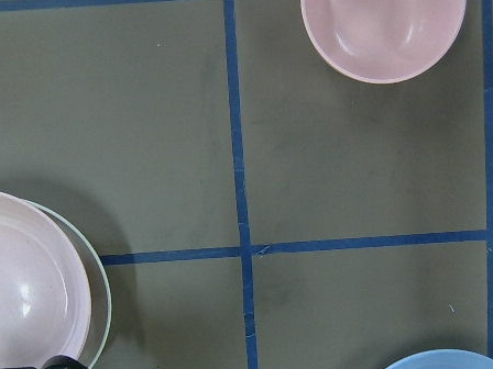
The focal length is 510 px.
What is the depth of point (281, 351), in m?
0.505
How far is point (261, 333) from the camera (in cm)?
50.3
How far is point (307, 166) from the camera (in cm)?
48.6
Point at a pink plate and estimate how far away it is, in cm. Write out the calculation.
Location: (380, 34)
Opposite edges: (308, 34), (457, 34)
Size in pixels = 457 − 308 = 149 px
Real size ≈ 12.4 cm
Depth = focal length × real size / size in pixels = 510 × 12.4 / 149 = 42.4 cm
